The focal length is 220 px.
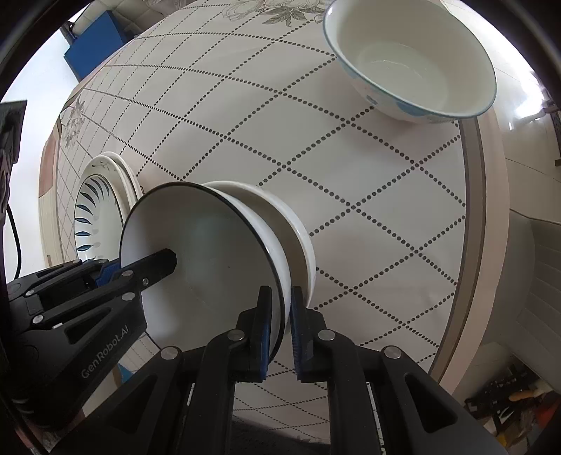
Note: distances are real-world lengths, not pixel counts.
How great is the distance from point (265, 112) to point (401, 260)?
0.162 metres

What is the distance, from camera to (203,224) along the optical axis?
135mm

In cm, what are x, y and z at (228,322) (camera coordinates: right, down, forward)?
(-3.7, 6.3, 15.1)

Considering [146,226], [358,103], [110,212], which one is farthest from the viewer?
[110,212]

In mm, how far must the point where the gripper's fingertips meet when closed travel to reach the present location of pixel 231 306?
42

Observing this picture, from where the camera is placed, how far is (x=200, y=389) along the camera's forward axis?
0.048 m

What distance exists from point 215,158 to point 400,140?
156 millimetres

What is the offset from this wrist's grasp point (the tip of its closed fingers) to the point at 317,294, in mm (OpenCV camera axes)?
(31, 10, 45)

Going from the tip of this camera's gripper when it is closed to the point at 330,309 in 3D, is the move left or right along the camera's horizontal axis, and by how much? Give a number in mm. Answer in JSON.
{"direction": "right", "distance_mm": 43}

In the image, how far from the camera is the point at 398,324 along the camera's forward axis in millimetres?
157

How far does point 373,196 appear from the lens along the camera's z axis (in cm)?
14.7

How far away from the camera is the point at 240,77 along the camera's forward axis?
15.7 centimetres

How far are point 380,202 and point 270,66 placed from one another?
15.1cm

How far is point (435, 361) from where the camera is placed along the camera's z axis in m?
0.149

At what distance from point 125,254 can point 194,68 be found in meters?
0.203

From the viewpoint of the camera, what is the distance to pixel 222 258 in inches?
5.68

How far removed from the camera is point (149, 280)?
0.112m

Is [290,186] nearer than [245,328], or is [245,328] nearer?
[245,328]

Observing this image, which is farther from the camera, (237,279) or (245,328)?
(237,279)

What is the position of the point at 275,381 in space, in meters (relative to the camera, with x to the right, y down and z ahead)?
(-0.003, 0.164, 0.207)

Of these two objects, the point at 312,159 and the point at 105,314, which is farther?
the point at 312,159

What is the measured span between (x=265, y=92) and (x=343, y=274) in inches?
6.55

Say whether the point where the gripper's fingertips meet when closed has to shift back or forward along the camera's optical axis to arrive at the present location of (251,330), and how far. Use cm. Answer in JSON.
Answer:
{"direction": "back", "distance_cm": 4.8}

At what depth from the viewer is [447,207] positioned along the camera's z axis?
0.129m

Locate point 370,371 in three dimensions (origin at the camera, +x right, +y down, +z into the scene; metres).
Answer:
(0.033, 0.048, 0.061)

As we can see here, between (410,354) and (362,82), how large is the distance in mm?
223

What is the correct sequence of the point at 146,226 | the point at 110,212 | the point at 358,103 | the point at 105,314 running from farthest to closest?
1. the point at 110,212
2. the point at 358,103
3. the point at 146,226
4. the point at 105,314
